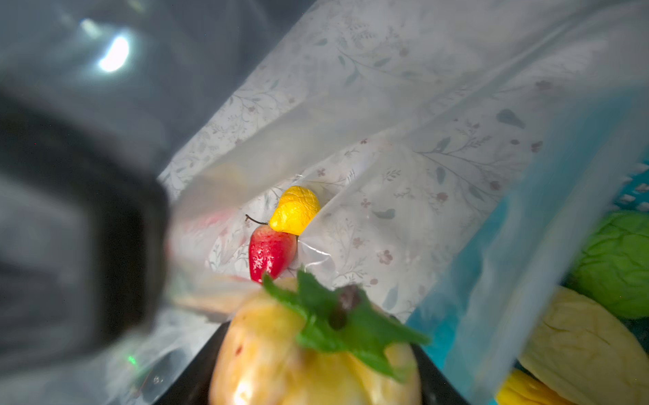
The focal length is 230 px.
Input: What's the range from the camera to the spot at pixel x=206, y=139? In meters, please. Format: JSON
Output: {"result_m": 0.470}
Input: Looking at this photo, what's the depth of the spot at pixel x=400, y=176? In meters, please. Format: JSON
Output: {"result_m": 0.302}
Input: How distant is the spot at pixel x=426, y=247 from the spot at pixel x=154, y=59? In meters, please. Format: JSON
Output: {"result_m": 0.557}
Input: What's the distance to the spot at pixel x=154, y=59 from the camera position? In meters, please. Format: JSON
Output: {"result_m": 0.420}
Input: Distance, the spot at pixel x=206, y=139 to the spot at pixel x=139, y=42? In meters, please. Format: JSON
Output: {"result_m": 0.187}
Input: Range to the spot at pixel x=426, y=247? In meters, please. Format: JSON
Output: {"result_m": 0.263}
